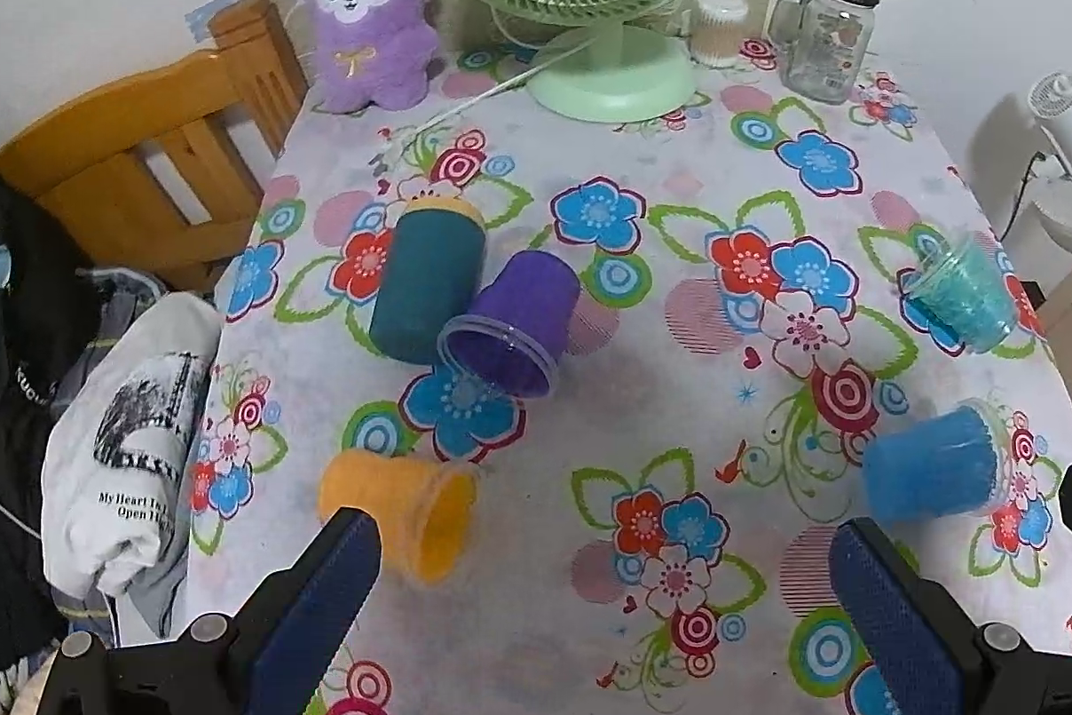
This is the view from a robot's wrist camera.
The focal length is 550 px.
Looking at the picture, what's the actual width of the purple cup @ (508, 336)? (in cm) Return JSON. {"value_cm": 6.0}
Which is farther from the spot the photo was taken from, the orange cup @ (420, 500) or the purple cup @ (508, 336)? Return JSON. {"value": "purple cup"}
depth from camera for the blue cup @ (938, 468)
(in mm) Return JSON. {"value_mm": 269}
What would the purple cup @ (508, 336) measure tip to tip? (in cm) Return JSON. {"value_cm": 9.3}
